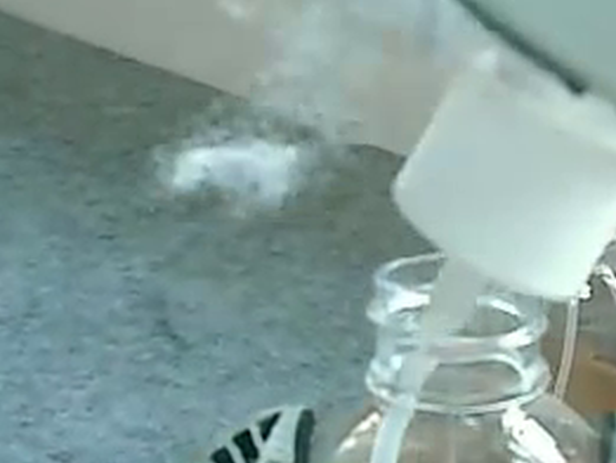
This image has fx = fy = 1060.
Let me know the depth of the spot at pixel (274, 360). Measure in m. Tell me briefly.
Looks like 0.395 m.
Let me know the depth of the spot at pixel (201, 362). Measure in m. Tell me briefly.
Looks like 0.393 m.
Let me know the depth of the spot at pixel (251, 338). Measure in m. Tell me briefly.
Looks like 0.405 m.
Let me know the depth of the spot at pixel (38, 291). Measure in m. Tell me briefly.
Looks like 0.430 m.
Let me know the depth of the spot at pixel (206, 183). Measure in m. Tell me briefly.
Looks like 0.513 m.
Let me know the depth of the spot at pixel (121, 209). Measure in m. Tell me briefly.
Looks like 0.489 m.
